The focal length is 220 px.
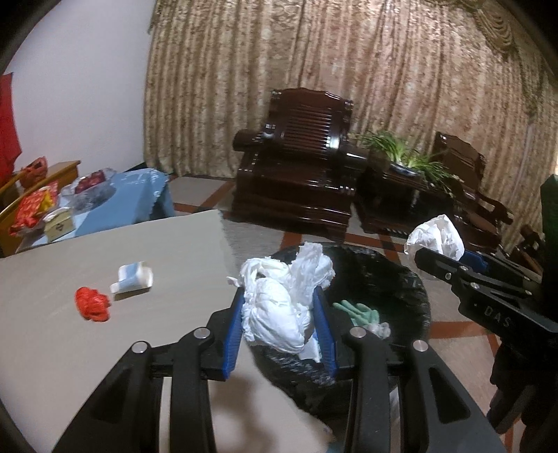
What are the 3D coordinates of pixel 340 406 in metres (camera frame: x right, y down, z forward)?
(0.084, 0.230, 0.215)

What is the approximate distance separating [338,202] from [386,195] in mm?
429

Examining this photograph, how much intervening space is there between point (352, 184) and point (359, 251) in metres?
0.926

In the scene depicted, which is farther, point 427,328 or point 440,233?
point 427,328

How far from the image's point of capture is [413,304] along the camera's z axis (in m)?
0.332

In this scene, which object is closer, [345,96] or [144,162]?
[345,96]

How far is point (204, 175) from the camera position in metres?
2.184

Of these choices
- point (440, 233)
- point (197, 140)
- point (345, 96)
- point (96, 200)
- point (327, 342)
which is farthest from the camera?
point (197, 140)

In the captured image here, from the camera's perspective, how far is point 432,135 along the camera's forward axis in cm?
148.9

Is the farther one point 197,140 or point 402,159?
point 197,140

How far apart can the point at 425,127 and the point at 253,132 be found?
1614 mm

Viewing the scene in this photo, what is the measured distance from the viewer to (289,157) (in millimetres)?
1694

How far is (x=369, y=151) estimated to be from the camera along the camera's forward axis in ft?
5.306

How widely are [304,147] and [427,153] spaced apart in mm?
1230

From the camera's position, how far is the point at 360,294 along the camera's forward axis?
0.462 metres

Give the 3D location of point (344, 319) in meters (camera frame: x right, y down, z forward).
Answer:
(0.029, 0.037, 0.088)

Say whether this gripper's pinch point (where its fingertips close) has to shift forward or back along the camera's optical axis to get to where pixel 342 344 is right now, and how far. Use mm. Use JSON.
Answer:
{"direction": "back", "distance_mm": 58}

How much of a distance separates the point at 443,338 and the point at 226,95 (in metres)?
2.547

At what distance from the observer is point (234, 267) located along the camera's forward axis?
443 mm

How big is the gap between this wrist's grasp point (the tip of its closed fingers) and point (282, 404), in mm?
206

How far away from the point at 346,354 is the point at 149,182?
1030 millimetres

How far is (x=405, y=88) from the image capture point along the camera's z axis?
132.7 cm

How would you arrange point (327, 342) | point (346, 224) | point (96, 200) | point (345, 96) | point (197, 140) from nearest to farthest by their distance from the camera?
1. point (327, 342)
2. point (96, 200)
3. point (346, 224)
4. point (345, 96)
5. point (197, 140)

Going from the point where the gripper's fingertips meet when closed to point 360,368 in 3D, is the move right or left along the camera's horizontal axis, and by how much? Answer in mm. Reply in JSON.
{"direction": "right", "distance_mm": 27}

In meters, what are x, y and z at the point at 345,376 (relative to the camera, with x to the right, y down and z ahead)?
(0.025, 0.052, 0.064)

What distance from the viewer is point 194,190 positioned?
1.867 meters

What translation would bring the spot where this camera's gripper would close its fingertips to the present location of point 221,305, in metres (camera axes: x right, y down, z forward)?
(-0.098, 0.083, 0.214)
